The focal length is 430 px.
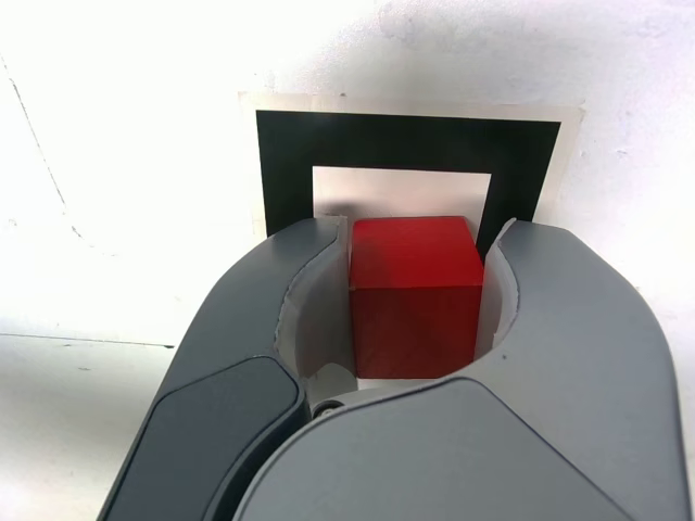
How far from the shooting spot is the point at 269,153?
5.69 inches

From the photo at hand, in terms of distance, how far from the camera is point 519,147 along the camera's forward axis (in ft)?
0.454

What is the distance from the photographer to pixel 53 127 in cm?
14.4

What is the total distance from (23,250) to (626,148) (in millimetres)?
230

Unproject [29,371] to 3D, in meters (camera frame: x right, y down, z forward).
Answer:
(-0.163, 0.057, 0.218)

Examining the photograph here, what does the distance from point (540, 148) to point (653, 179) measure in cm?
4.1

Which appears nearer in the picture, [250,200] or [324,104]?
[324,104]

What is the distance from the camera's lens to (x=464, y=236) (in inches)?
5.45

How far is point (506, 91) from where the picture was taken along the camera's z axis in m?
0.129

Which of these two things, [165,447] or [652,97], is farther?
[652,97]

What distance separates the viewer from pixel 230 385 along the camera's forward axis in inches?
2.81

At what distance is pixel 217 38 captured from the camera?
0.413ft

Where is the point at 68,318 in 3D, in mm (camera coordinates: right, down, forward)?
(-127, 27, 194)

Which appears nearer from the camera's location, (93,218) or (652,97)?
(652,97)

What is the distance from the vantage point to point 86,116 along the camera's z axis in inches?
5.56

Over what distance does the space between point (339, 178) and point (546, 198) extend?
0.073m

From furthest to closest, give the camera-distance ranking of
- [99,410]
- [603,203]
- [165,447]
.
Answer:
1. [99,410]
2. [603,203]
3. [165,447]

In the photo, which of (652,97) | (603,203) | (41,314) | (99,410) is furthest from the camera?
(99,410)

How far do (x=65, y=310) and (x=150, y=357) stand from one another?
43 mm

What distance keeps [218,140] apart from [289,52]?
1.48 inches

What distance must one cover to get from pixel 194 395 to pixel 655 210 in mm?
160

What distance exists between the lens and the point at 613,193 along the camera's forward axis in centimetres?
14.5

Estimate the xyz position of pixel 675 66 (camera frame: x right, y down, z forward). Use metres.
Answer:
(0.097, -0.057, 0.123)
